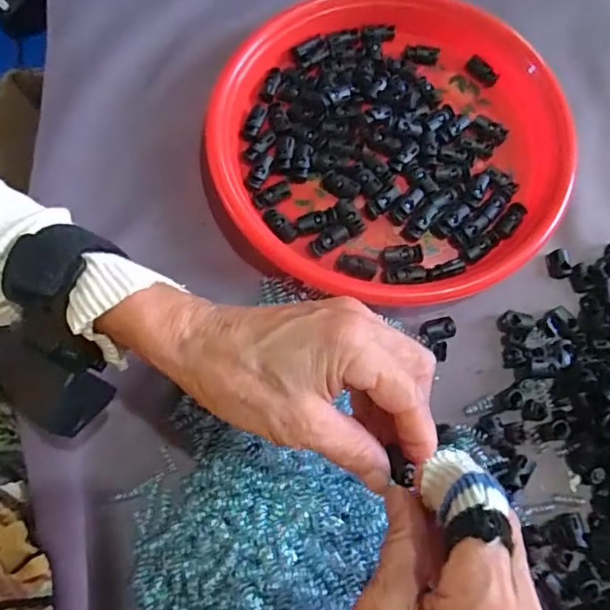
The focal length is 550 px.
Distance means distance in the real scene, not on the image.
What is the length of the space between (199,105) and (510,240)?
0.876 ft

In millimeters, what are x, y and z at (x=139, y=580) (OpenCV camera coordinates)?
(-92, 154, 320)

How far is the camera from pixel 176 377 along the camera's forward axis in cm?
23.5

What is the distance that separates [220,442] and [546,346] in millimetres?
220

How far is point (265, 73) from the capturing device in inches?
16.48

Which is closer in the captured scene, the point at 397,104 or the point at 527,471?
the point at 527,471

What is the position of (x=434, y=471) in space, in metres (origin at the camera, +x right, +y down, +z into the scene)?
(0.052, 0.066, 0.216)

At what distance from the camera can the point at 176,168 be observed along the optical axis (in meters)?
0.431

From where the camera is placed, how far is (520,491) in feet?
1.093

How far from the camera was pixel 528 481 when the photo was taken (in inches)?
13.22

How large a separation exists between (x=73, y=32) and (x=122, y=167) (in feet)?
0.403

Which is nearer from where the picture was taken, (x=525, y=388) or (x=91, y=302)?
(x=91, y=302)

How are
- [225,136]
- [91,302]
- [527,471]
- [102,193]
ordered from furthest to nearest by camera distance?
[102,193]
[225,136]
[527,471]
[91,302]

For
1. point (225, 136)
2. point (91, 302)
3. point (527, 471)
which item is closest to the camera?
point (91, 302)

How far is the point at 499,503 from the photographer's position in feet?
0.628

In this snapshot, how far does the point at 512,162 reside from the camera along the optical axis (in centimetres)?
39.2

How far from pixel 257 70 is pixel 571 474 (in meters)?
0.359

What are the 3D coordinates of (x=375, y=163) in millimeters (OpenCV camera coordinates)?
(52, -103, 390)

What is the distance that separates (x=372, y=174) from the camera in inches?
15.14

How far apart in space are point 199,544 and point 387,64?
36.0 centimetres

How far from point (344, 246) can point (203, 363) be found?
0.178m

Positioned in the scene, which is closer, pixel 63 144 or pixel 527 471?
pixel 527 471

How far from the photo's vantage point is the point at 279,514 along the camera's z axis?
31.0 cm
